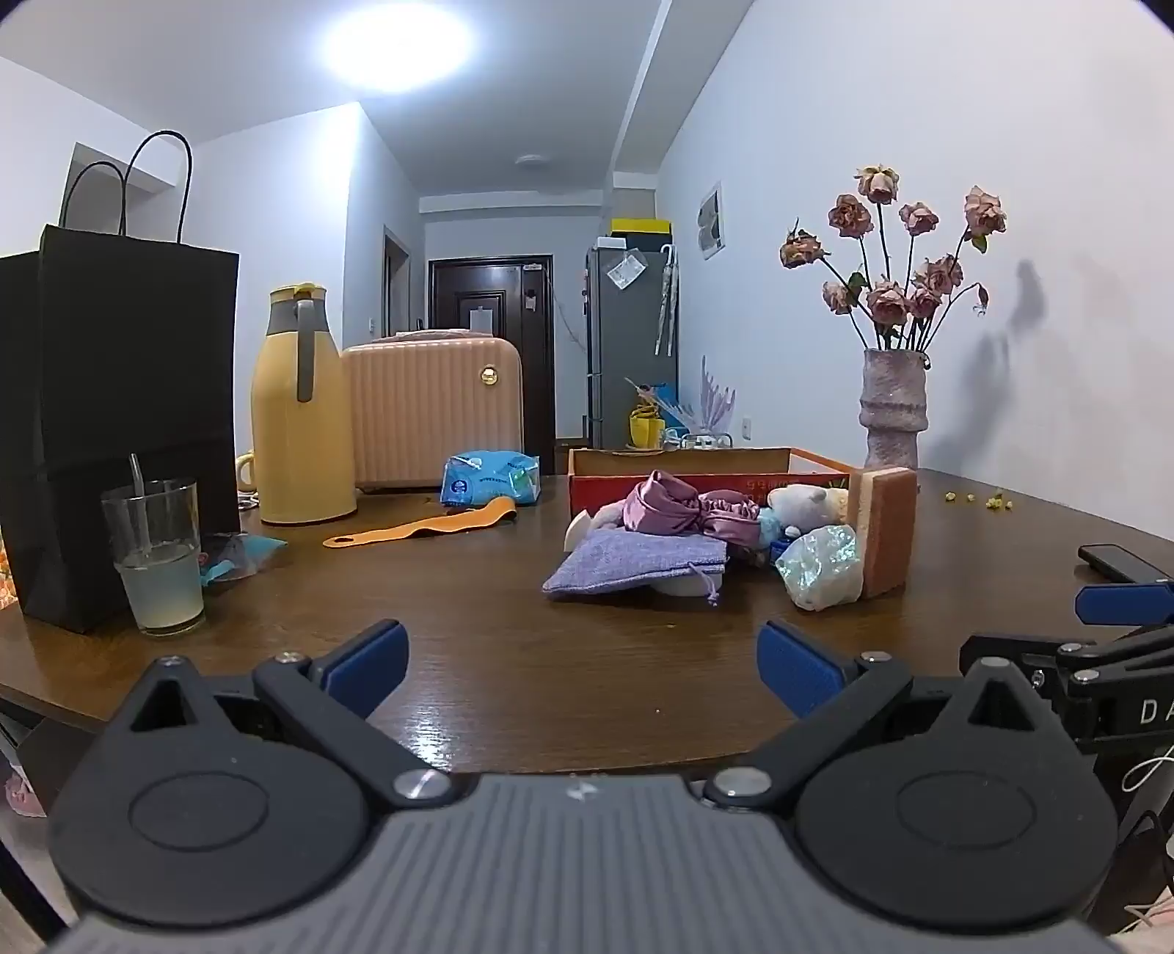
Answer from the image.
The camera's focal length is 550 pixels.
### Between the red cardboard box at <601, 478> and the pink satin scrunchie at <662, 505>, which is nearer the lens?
the pink satin scrunchie

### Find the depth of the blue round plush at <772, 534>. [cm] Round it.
approximately 48 centimetres

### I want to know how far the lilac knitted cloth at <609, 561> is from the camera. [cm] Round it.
approximately 41 centimetres

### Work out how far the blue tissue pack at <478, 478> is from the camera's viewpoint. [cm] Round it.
approximately 73 centimetres

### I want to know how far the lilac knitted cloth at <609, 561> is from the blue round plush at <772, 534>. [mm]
approximately 169 millimetres

